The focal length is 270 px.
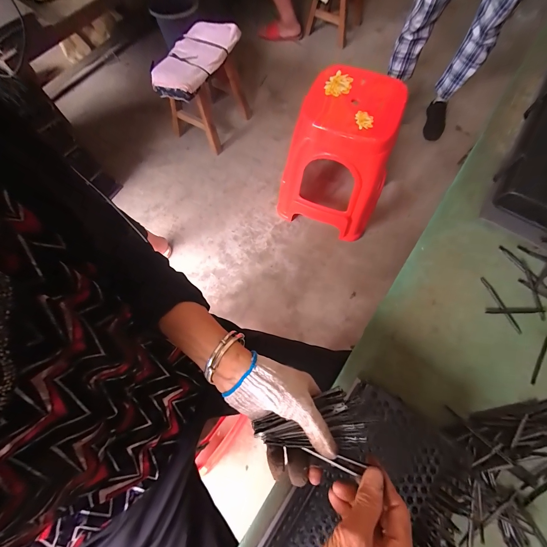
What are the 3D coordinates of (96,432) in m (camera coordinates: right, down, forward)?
(-0.167, 0.149, 0.256)

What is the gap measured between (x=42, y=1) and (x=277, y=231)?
3.628 feet

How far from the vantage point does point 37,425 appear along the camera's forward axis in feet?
0.683

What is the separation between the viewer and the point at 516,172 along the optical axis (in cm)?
52.1

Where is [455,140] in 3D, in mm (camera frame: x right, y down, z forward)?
(847, -620, 1262)

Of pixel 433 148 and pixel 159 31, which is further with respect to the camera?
pixel 159 31

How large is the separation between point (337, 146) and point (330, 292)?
0.553 meters

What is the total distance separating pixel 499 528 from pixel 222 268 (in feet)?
3.315

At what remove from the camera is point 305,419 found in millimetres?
277

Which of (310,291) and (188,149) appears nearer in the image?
(310,291)

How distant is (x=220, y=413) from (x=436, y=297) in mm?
448

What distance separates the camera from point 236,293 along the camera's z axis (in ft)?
3.646

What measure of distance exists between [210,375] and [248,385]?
0.049 m

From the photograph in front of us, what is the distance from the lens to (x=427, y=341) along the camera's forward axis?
17.96 inches

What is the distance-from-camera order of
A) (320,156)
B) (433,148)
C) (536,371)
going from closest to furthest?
(536,371) < (320,156) < (433,148)

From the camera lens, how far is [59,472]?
0.235 metres

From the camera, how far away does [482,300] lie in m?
0.474

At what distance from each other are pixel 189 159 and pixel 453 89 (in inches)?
48.58

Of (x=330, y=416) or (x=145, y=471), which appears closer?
(x=330, y=416)

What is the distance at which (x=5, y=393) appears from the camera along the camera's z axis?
173 mm

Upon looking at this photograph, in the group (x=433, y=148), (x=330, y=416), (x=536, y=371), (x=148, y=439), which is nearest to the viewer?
(x=330, y=416)

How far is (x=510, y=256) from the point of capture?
1.632 ft

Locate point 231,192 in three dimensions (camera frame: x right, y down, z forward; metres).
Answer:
(-0.205, -0.395, 1.322)
